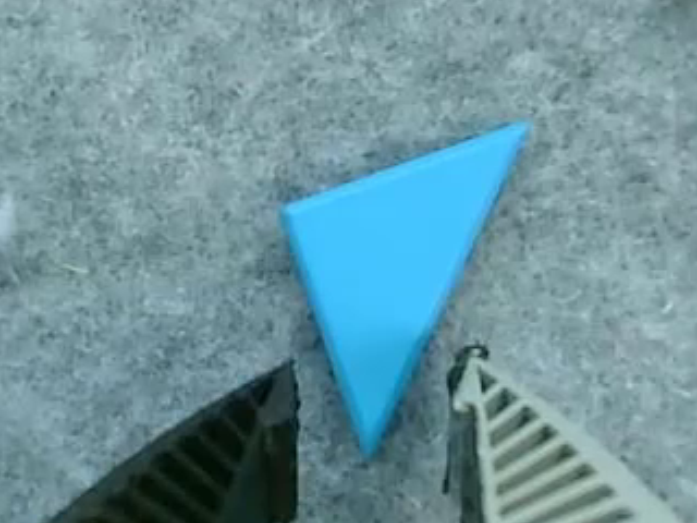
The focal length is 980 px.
Prompt: Next, the distance between the spot at pixel column 288, row 277 and the light blue triangle located at column 395, row 262.
A. 3.5 in
B. 1.2 in
C. 0.7 in
D. 2.1 in
Response: C.

Prompt: what is distance between the spot at pixel column 456, row 99 and the spot at pixel column 251, row 404
A. 2.0 in
B. 3.3 in
Response: A.

Prompt: Give the 3D distance separating the spot at pixel column 57, row 51 and the spot at pixel column 18, row 415.
A. 6.6 in
B. 1.2 in
C. 2.1 in
D. 3.7 in
Response: C.

Prompt: Checking: how far is the light blue triangle located at column 395, row 262 from my camera right now?
A. 1.8 in
B. 5.0 in
C. 3.0 in
Response: B.

Prompt: Measure the straight-line distance from the spot at pixel column 160, row 68 to the spot at pixel column 299, row 240.
A. 1.4 in
B. 2.3 in
C. 0.8 in
Response: A.

Prompt: For this image, determine the depth of the spot at pixel column 57, row 51.
A. 9.3 in
B. 5.6 in
Response: B.

